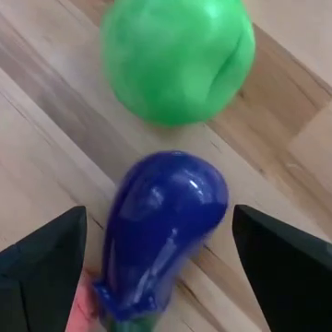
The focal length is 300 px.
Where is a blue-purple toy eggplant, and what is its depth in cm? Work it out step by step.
Location: (161, 226)
Edge pixels: (109, 216), (183, 262)
Span in pixels = sqrt((183 - 109)**2 + (262 - 216)**2) = 87 px
Physical span ~ 2.8 cm
Depth = focal length * physical span / span in pixels = 300 * 2.8 / 87 = 9.7 cm
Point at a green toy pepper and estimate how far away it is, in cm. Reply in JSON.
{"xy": [177, 59], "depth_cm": 8.5}
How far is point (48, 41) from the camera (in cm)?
13.6
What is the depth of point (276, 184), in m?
0.117
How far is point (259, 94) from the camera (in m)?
0.120
